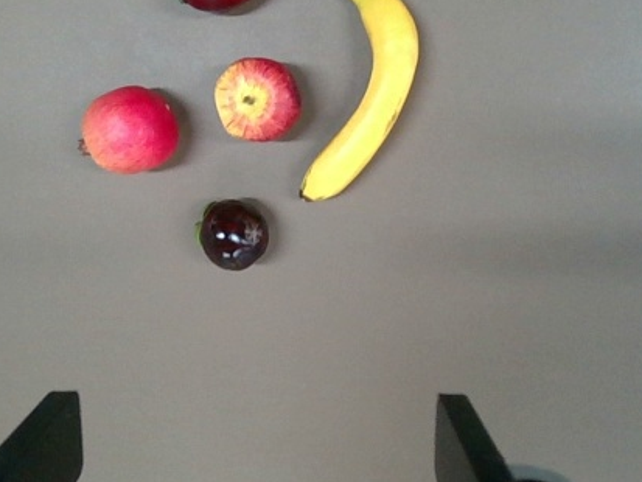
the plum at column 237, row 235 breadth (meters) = 0.060
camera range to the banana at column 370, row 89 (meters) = 0.491
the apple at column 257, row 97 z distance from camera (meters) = 0.475
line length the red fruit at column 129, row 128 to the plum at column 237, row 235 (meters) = 0.125
